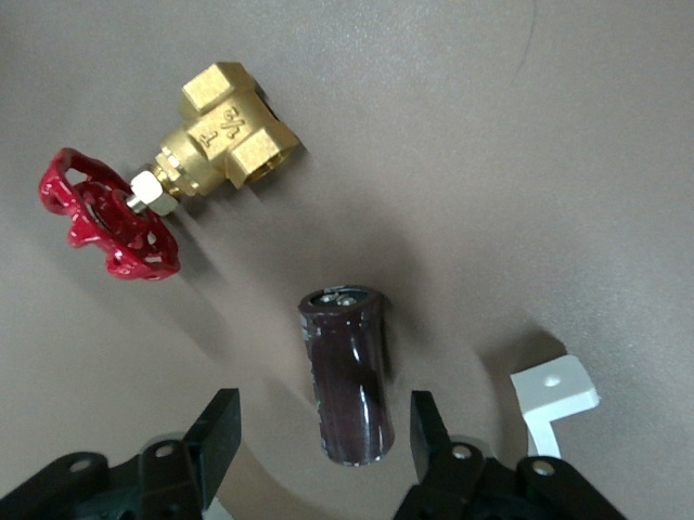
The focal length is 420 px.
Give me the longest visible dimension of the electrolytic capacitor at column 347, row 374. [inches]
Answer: About 2.6 in.
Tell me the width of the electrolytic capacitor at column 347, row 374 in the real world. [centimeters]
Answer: Something like 2.6 cm.
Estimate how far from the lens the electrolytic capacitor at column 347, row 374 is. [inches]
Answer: Roughly 5.6 in from the viewpoint.
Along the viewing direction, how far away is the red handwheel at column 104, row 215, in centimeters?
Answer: 13.5 cm from the camera.
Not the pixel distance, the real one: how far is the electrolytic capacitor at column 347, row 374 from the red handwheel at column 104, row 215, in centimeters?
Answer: I'd say 9.5 cm.
